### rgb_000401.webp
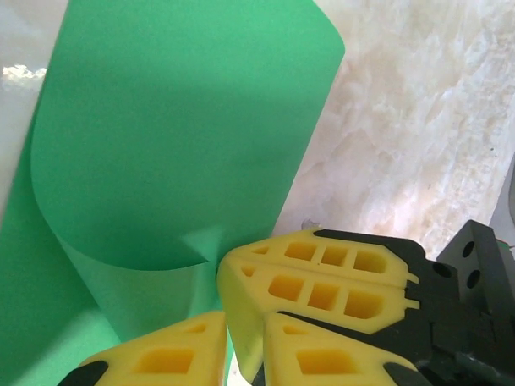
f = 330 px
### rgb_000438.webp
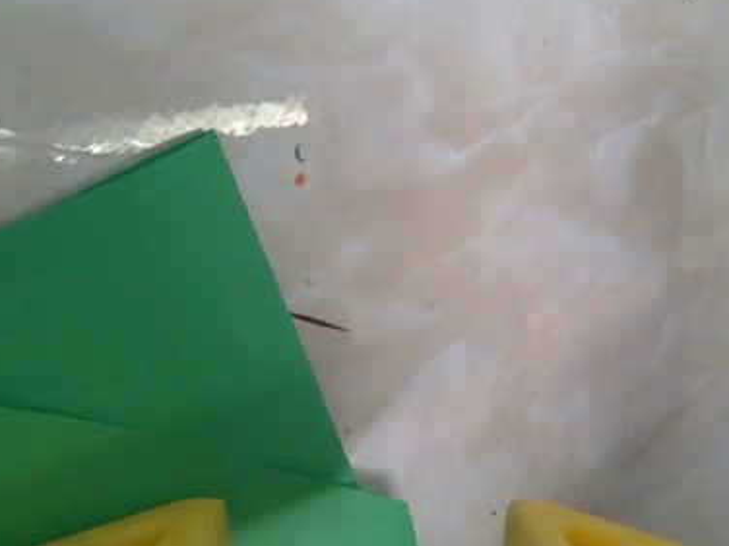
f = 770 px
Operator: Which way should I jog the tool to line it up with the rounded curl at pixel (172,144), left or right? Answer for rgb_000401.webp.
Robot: Easy: left.
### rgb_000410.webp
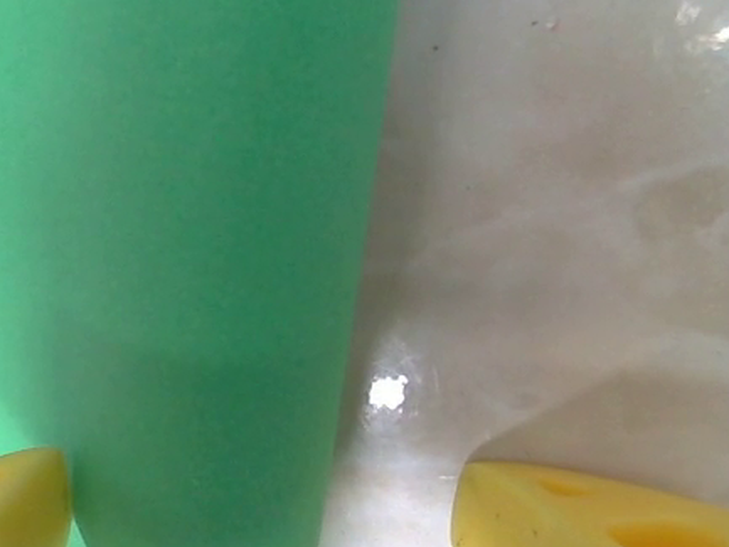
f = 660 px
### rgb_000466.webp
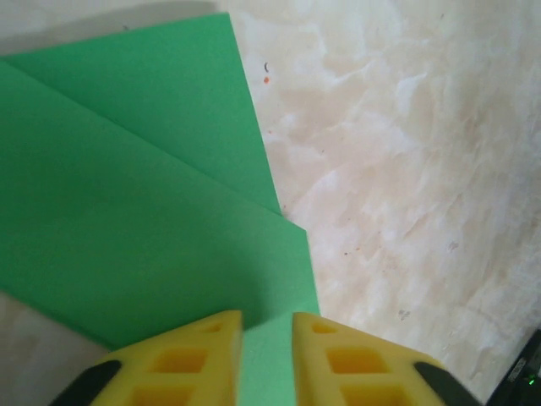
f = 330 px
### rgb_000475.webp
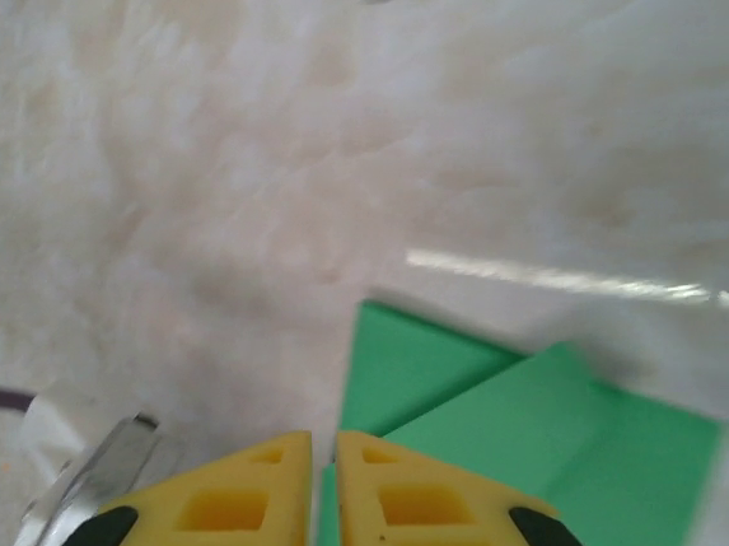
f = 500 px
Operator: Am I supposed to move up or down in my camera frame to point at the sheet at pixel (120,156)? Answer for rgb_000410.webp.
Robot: Go up.
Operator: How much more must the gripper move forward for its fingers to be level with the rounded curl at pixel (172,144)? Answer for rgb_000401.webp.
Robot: 0.027 m or so.
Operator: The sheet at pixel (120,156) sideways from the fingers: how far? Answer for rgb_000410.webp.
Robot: My estimate is 0.018 m to the left.
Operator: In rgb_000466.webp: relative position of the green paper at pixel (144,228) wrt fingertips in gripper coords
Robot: The green paper at pixel (144,228) is 0.027 m to the left, 0.036 m up and 0.007 m back.
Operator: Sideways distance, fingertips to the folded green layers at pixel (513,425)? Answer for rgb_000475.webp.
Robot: I'd say 0.048 m to the right.
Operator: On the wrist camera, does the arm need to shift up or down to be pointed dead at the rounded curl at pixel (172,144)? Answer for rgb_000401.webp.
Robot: Up from the camera's view.
